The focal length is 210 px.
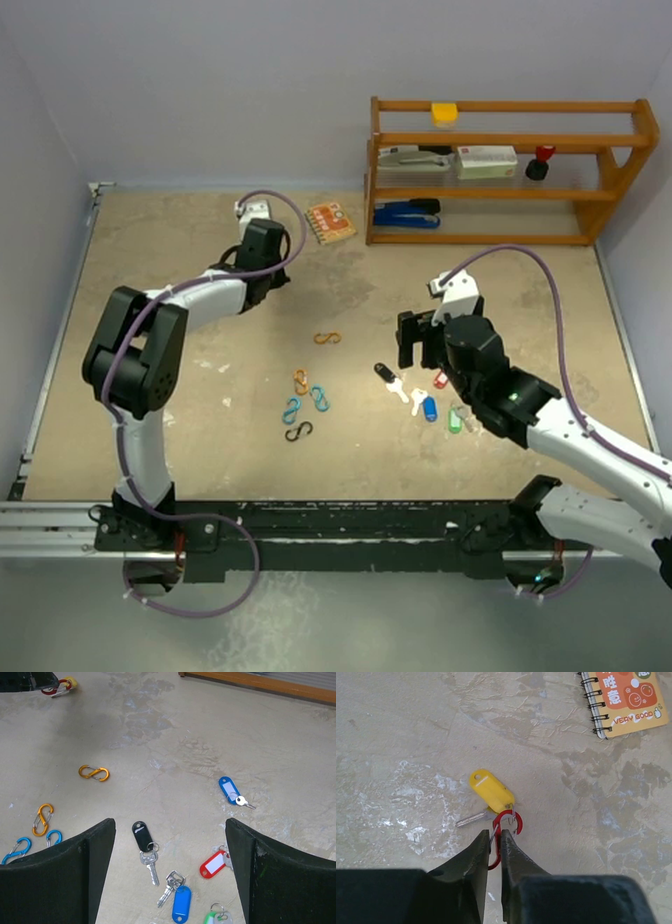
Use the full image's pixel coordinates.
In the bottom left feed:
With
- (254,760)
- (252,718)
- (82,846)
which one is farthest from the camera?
(252,718)

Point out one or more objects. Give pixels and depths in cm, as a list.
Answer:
- black tag (140, 833): 30.7 cm

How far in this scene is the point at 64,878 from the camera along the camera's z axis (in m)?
0.08

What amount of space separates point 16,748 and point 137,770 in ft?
0.73

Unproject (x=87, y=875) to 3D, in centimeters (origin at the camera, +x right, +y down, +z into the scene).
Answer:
(-4.2, 3.7, 10.1)

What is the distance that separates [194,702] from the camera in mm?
373

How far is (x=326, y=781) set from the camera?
1.060 ft

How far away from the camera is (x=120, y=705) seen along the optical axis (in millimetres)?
377

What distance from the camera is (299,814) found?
0.31m

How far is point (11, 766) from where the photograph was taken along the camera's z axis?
1.148ft

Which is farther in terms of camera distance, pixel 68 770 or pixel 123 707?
pixel 123 707

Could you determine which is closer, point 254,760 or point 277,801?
point 277,801

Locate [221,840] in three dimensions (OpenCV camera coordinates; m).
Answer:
(0.074, 0.059, 0.303)

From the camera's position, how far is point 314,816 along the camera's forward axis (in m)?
0.31

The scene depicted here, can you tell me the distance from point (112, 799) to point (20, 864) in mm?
265

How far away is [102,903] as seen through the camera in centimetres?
28.5

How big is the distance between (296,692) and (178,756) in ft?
0.76

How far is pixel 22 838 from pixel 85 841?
28.4 cm
